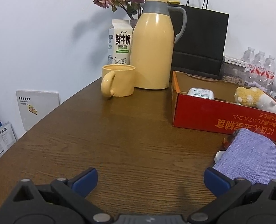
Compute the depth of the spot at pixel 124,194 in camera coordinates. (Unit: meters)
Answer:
0.174 meters
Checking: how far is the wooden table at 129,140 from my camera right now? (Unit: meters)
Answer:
0.274 meters
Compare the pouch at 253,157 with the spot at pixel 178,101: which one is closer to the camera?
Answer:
the pouch at 253,157
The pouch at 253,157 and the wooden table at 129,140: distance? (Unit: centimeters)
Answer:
19.2 centimeters
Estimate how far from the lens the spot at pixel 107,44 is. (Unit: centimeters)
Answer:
74.2 centimeters
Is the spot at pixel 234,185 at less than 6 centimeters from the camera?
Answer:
no
